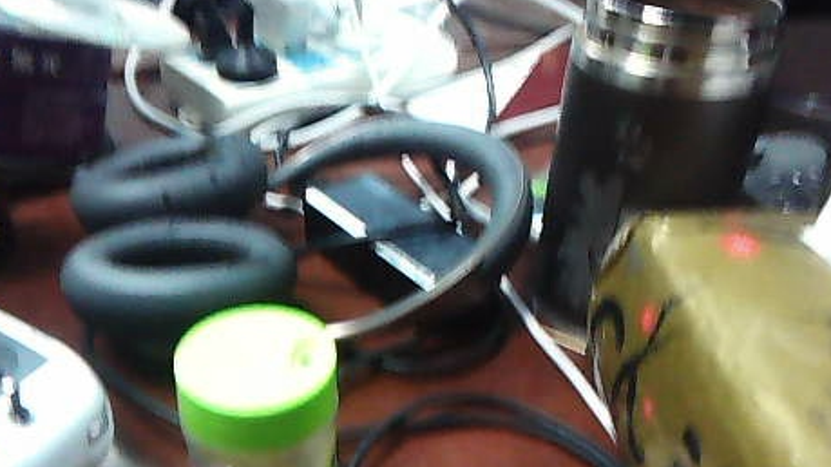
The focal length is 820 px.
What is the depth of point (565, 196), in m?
0.376
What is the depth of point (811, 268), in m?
0.288
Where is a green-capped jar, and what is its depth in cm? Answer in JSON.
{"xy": [252, 364], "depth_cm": 25.6}
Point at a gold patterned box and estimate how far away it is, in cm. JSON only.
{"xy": [792, 444], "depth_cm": 22.4}
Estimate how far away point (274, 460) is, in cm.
25.3
